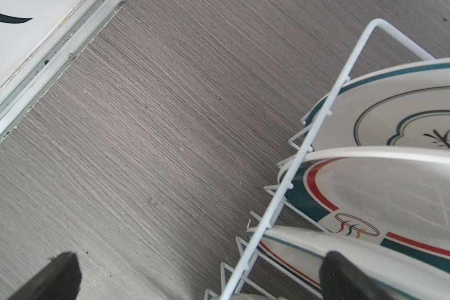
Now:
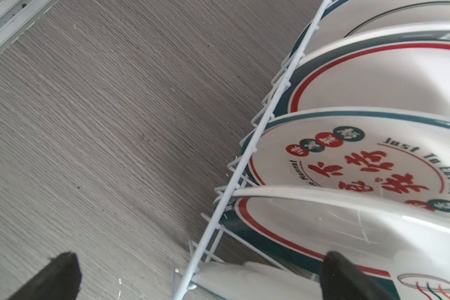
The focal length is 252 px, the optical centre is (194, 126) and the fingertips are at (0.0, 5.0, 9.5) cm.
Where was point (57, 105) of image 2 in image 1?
[68, 171]
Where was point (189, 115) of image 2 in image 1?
[198, 175]
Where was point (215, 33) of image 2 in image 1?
[228, 84]
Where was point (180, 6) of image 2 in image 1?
[190, 58]
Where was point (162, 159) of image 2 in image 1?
[170, 223]
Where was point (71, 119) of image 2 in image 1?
[81, 184]
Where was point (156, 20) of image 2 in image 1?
[164, 76]
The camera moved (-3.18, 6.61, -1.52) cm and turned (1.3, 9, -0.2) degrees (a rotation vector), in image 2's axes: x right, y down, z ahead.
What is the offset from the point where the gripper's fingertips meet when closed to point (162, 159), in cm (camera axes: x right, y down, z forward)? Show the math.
Same point in image 1: (170, 223)
Lens distortion: small
Corrected for the turn = (170, 223) rotated by (-1.3, -9, 0.2) degrees = (128, 232)
Shift in y = 232 - 159 = 73 px
Pixels from centre = 232 - 126 = 106 px
Depth = (focal length * move down - pixels from centre * move ahead) / shift = (252 * 6.61 - 106 * (-1.52)) / 73 = (1665.72 - (-161.12)) / 73 = 1826.84 / 73 = 25.0 cm
Right of the camera: about -3.1 cm
Down from the camera: about 3.1 cm
From the fingertips = (right, down, depth) - fingertips = (-3.1, 3.1, 25.0) - (0.0, 5.0, 9.5) = (-3.1, -1.9, 15.5) cm
Is that point where the fingertips would close? no
